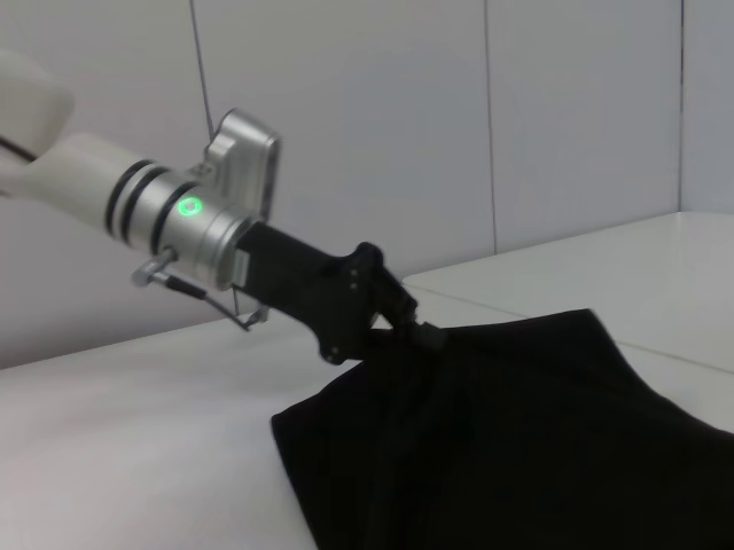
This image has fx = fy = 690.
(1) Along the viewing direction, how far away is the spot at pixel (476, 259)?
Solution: Approximately 99.7 centimetres
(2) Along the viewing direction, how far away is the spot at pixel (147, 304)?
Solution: Approximately 78.1 centimetres
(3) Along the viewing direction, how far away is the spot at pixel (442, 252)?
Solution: Approximately 97.0 centimetres
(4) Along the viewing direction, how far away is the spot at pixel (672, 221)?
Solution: Approximately 113.6 centimetres
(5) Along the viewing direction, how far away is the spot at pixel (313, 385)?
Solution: Approximately 57.1 centimetres
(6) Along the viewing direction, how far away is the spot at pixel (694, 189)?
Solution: Approximately 116.2 centimetres
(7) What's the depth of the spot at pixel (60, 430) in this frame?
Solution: Approximately 52.8 centimetres
